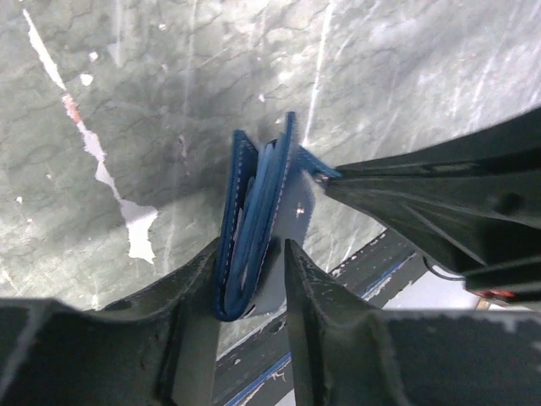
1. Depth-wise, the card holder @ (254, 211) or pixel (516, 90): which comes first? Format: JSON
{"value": "card holder @ (254, 211)"}
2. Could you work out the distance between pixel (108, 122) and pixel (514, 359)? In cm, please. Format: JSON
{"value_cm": 14.3}
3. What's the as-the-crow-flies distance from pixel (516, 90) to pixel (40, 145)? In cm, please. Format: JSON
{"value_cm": 45.3}
